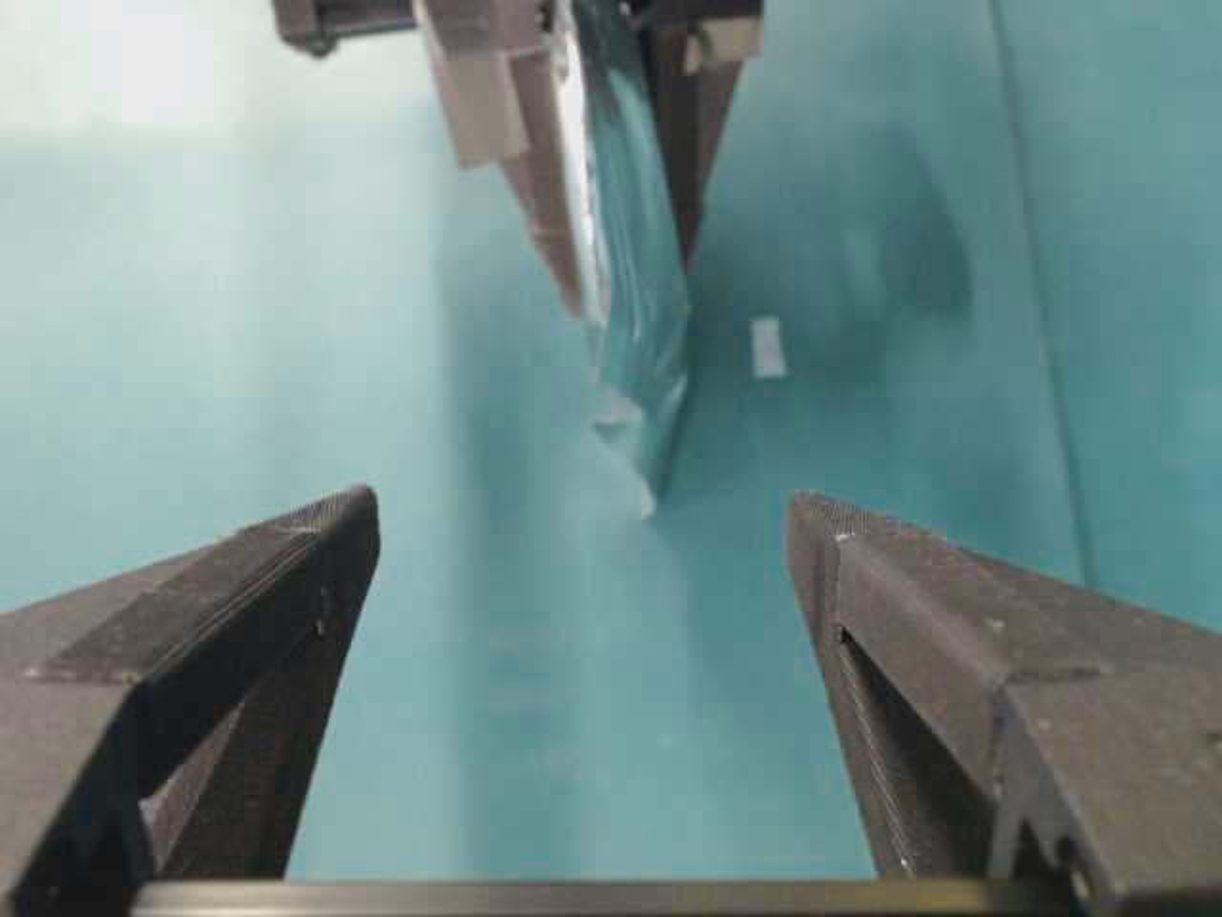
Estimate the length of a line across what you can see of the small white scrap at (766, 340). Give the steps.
True size ≈ 1.9 cm
Opposite edges: (763, 317), (771, 377)
Apparent size = √((771 - 763)² + (377 - 317)²) = 61 px
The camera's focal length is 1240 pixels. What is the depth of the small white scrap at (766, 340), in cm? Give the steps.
Depth = focal length · true size / apparent size = 1240 · 1.9 / 61 = 38.6 cm
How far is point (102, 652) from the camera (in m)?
0.09
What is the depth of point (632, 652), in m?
0.36
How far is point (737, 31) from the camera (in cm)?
29.0
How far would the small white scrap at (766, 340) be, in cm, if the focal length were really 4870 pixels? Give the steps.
Depth = focal length · true size / apparent size = 4870 · 1.9 / 61 = 151.7 cm
